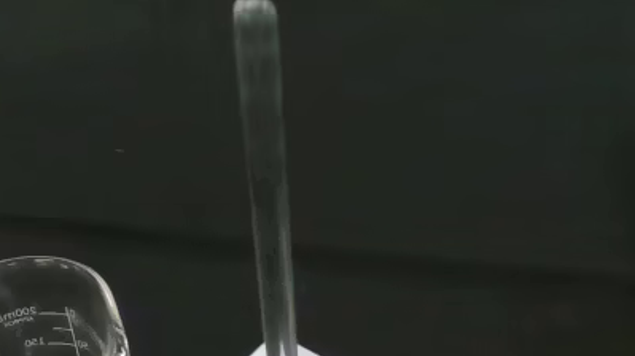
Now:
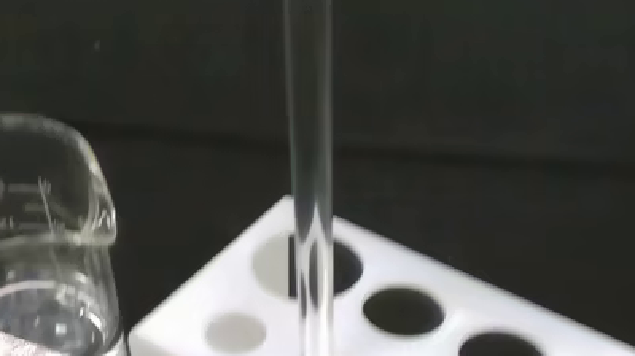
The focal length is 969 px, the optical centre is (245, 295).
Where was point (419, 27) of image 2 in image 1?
[413, 138]
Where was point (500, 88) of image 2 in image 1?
[484, 199]
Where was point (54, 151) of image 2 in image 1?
[79, 285]
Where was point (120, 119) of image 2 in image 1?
[139, 226]
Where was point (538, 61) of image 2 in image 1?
[520, 173]
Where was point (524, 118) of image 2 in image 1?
[504, 229]
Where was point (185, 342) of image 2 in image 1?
out of view
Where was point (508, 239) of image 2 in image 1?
[484, 348]
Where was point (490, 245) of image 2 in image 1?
[468, 354]
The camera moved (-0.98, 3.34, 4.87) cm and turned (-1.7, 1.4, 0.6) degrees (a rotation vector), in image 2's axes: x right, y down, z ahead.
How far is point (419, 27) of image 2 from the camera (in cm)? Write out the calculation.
Same point in image 1: (413, 138)
Lens distortion: small
Corrected for the turn = (413, 138) rotated by (1.7, -1.4, -0.6) degrees = (388, 107)
Disparity in y = 107 - 27 = 80 px
Pixels from centre = 107 - 295 = -188 px
Depth = (focal length * move down - pixels from centre * move ahead) / disparity = (969 * 3.34 - (-188) * 4.87) / 80 = (3236.46 - (-915.56)) / 80 = 4152.02 / 80 = 51.9 cm
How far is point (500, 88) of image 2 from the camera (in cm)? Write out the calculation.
Same point in image 1: (484, 199)
Lens distortion: small
Corrected for the turn = (484, 199) rotated by (1.7, -1.4, -0.6) degrees = (459, 168)
Disparity in y = 168 - 88 = 80 px
Pixels from centre = 168 - 295 = -127 px
Depth = (focal length * move down - pixels from centre * move ahead) / disparity = (969 * 3.34 - (-127) * 4.87) / 80 = (3236.46 - (-618.49)) / 80 = 3854.95 / 80 = 48.2 cm
